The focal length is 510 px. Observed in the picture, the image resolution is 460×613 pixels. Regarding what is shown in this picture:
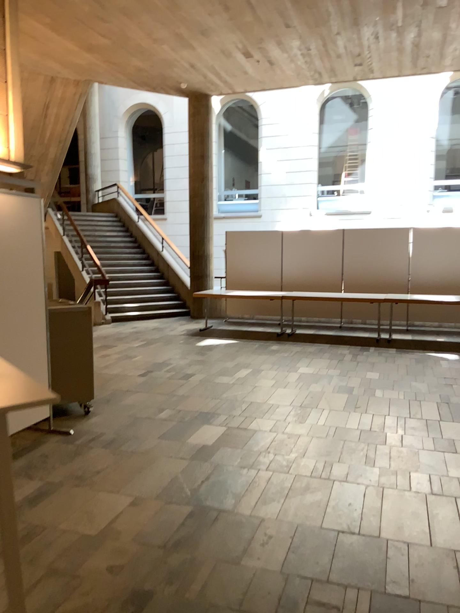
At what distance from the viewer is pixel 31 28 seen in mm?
4105

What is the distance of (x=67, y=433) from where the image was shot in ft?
13.6

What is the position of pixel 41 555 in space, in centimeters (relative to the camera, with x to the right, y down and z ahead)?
(-93, 127, 253)

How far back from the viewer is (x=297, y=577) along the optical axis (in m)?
2.36

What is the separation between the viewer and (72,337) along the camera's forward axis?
4.46 m

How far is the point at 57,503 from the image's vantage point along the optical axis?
120 inches

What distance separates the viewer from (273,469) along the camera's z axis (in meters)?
3.52

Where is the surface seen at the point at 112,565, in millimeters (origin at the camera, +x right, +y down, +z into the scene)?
(-555, 1267, 2436)

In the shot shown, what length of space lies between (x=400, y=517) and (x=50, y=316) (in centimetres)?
302

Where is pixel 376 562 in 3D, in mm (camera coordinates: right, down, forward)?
(709, 1268, 2461)

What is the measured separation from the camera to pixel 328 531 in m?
2.73

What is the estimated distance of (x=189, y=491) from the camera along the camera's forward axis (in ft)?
10.5

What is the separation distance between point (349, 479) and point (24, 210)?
302 centimetres

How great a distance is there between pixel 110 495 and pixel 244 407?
1858 mm

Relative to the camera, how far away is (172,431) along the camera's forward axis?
4188 mm

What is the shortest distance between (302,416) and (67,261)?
2.45 meters

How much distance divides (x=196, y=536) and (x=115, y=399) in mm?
2411
